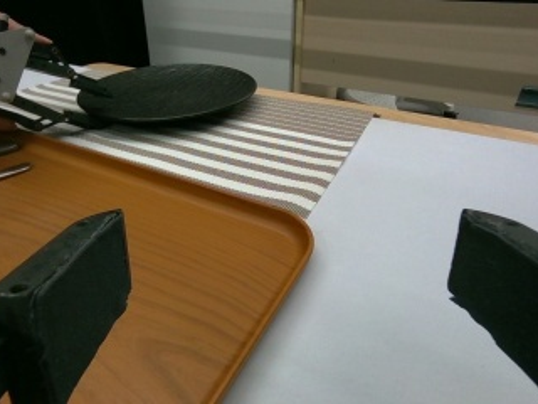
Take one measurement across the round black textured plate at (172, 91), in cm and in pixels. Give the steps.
Physical span ~ 20.2 cm
Edges: (78, 100), (255, 86)
Span in pixels = sqrt((255 - 78)**2 + (100 - 86)**2) = 178 px
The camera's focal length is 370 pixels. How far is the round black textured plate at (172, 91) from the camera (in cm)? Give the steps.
Depth = focal length * physical span / span in pixels = 370 * 20.2 / 178 = 42.0 cm
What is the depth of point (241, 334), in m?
0.177
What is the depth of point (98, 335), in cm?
8.0
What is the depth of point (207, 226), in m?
0.247
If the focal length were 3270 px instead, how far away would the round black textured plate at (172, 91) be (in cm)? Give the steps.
Depth = focal length * physical span / span in pixels = 3270 * 20.2 / 178 = 371.1 cm
